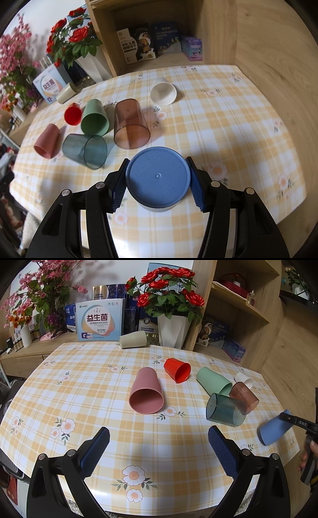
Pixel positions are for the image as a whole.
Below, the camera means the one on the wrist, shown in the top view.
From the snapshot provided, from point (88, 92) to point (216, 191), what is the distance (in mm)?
573

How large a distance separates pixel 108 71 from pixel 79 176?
46.6 cm

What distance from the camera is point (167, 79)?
0.401m

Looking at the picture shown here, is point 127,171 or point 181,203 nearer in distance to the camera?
point 127,171

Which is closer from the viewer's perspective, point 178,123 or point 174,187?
point 174,187

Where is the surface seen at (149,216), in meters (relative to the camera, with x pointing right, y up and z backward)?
(-0.011, -0.140, -0.169)

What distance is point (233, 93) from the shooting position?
0.310 m

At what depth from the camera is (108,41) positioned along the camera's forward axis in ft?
1.245

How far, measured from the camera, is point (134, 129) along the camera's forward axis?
0.227 m

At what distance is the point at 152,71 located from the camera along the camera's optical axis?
45.8cm

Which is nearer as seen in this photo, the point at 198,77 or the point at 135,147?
the point at 135,147

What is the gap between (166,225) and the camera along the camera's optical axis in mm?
155

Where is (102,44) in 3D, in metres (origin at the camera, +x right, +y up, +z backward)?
(-0.209, 0.335, -0.347)

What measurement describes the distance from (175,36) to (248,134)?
66.5 cm

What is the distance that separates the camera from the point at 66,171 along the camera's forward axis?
0.801 feet

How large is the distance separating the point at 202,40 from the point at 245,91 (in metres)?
0.329

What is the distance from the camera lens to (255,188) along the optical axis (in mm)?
154
